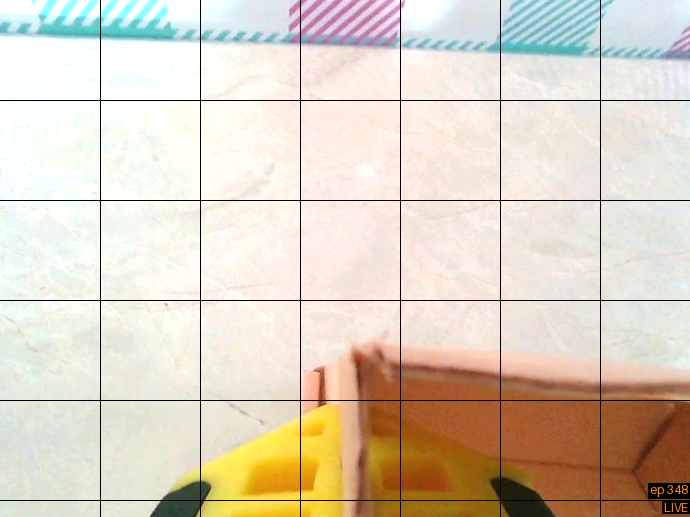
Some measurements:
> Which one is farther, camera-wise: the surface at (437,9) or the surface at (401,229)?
The surface at (437,9).
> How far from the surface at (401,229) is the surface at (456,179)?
Approx. 2.2 in.
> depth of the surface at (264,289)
Approx. 8.5 in.
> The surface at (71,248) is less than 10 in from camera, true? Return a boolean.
True
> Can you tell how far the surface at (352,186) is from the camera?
Approx. 10.2 in.
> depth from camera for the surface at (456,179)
Approx. 10.7 in.
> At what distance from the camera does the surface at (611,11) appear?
Approx. 14.6 in.
